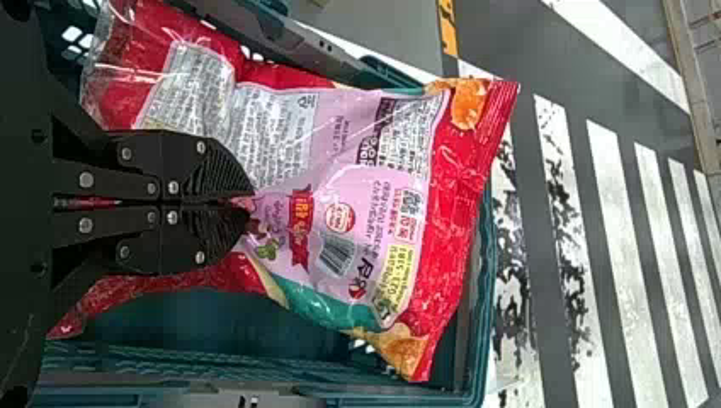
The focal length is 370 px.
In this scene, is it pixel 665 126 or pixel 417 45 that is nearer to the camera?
pixel 417 45

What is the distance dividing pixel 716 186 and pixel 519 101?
4.569 m

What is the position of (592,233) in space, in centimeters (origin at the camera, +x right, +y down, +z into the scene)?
(154.9, 21.1, 244.6)

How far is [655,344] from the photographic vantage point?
8.941 ft

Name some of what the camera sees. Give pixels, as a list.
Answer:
- snack bag [340,204]
- crate [485,298]

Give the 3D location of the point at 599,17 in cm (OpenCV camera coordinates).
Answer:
(220.4, -170.8, 337.3)

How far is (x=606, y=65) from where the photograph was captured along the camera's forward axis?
10.598 ft

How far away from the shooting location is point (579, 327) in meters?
2.112

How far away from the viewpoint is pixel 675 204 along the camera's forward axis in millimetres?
3675

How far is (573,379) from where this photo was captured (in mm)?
1986

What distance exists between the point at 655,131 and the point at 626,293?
6.916 feet

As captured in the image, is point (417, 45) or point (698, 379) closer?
point (417, 45)

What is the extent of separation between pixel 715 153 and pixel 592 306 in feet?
13.531

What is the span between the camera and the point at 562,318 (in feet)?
6.643

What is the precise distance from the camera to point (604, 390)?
7.089 ft

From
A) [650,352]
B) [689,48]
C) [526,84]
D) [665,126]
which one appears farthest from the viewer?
[689,48]

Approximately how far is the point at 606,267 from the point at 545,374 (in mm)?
1064

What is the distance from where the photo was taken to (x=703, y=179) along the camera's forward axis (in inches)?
179.01
